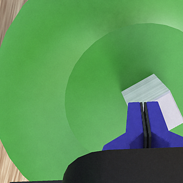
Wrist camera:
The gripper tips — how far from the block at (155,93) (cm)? 1.9
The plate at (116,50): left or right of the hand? left
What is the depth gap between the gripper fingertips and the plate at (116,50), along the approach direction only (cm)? 4.5
